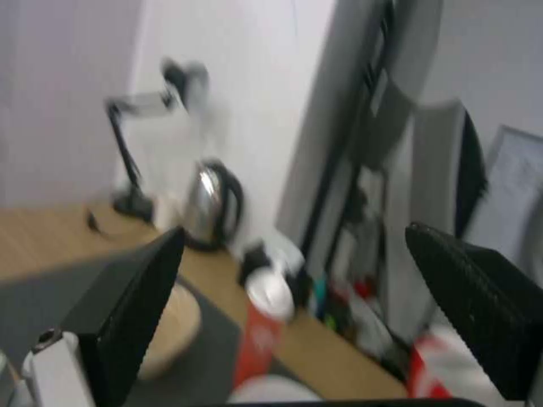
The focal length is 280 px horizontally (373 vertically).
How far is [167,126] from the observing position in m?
1.227

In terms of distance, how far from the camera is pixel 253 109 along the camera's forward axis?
101.4cm

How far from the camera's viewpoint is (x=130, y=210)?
98.6 cm

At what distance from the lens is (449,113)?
4.884 ft

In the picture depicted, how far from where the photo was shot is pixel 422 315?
2.677 meters

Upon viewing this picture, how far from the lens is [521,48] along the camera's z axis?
2299 millimetres

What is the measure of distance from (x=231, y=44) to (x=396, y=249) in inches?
91.84

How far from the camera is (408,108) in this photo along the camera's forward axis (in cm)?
141.4

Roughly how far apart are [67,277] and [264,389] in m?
0.504

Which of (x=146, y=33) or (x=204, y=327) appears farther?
(x=146, y=33)

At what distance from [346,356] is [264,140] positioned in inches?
23.59

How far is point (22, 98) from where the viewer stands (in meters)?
1.068

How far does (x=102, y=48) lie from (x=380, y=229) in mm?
2546

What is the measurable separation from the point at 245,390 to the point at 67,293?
44.0 centimetres

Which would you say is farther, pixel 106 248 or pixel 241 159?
pixel 241 159

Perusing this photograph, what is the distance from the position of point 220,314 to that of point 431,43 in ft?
4.296

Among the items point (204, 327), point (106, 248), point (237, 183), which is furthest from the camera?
point (237, 183)

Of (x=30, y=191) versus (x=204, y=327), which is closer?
(x=204, y=327)

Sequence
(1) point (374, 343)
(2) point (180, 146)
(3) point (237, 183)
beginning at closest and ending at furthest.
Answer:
(3) point (237, 183) → (2) point (180, 146) → (1) point (374, 343)

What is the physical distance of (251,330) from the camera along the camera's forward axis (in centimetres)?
51.6

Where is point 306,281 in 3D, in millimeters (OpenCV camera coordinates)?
(108, 186, 887)

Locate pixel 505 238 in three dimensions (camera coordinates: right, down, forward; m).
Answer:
(1.856, 0.204, 2.170)

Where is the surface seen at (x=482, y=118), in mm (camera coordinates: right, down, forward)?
(1870, -578, 2433)
